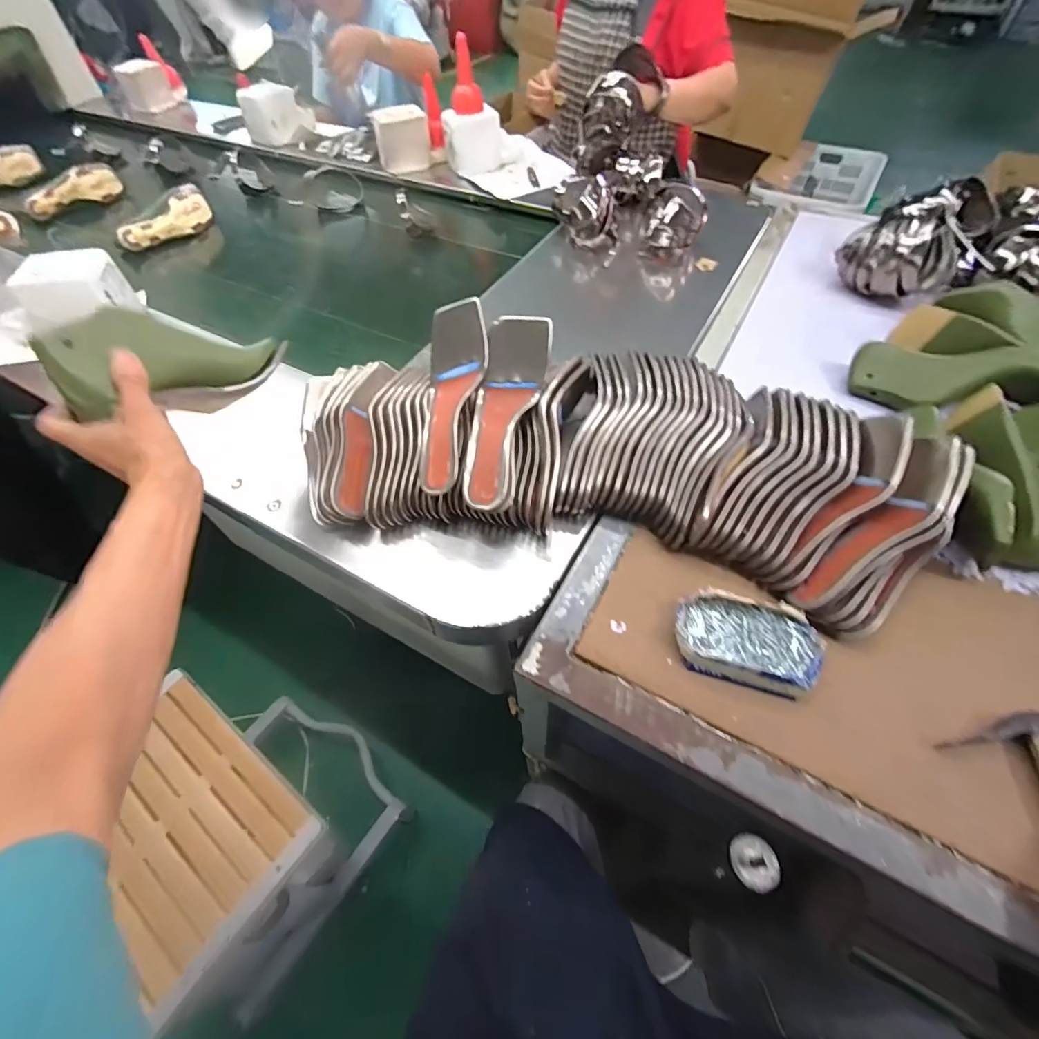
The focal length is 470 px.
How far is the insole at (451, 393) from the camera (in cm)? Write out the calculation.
Opposite edges: (463, 299), (446, 492)
Physical size: about 23.2 cm
Size in the image = sqrt((463 - 446)^2 + (492 - 299)^2) = 194 px
Distance from the camera = focal length * physical size / size in the image = 470 * 23.2 / 194 = 56.2 cm
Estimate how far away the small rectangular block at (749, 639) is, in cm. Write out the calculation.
Opposite edges: (674, 621), (823, 662)
Physical size: about 15.4 cm
Size in the image = sqrt((823 - 674)^2 + (662 - 621)^2) = 155 px
Distance from the camera = focal length * physical size / size in the image = 470 * 15.4 / 155 = 46.7 cm
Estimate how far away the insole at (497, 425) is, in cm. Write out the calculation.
Opposite edges: (523, 317), (489, 512)
Physical size: about 23.0 cm
Size in the image = sqrt((523 - 489)^2 + (512 - 317)^2) = 198 px
Distance from the camera = focal length * physical size / size in the image = 470 * 23.0 / 198 = 54.6 cm
